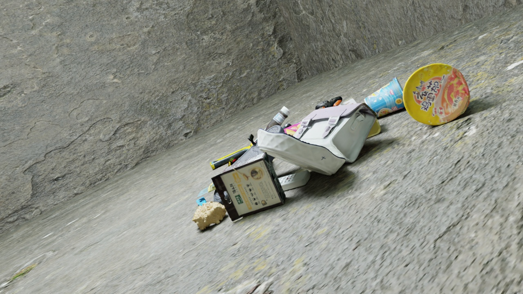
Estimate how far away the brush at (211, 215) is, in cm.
96.2
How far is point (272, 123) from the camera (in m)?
1.367
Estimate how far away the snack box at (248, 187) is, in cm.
82.1
